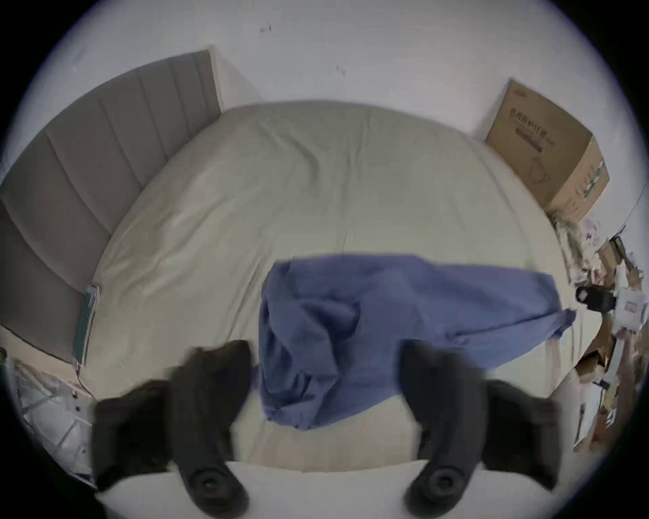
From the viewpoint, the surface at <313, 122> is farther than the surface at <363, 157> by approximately 11.6 cm.
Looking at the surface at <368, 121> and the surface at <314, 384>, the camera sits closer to the surface at <314, 384>.
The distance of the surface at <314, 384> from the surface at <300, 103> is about 96.8 cm.
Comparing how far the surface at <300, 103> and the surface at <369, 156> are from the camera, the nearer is the surface at <369, 156>.
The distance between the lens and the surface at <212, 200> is 31.1 cm.
